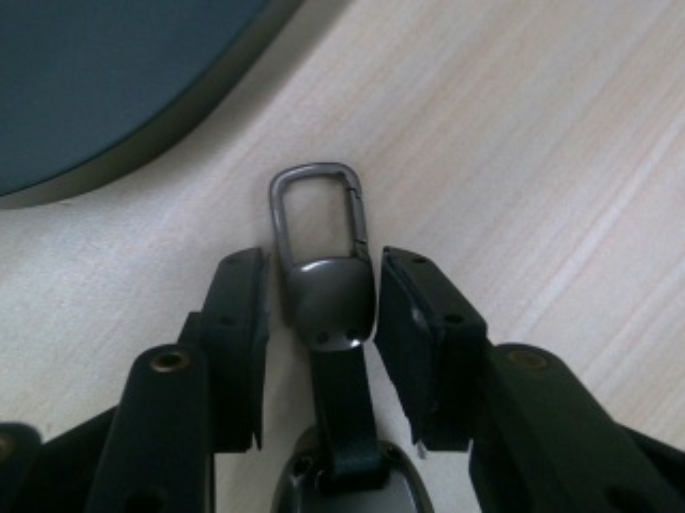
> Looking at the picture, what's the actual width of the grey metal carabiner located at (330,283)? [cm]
1.8
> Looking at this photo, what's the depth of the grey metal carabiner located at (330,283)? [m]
0.088
